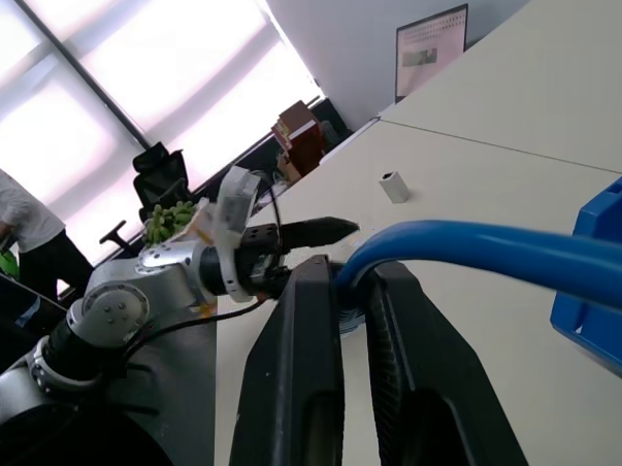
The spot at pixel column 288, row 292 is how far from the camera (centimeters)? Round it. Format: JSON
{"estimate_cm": 8}
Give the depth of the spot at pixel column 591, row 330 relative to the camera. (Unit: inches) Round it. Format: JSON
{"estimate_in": 7}
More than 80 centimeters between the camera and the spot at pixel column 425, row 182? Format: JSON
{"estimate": false}
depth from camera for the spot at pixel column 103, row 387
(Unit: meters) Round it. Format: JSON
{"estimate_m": 0.37}
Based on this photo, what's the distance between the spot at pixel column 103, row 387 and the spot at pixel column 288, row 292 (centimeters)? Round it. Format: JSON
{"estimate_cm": 37}
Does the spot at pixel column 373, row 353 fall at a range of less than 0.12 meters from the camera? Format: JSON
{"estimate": true}
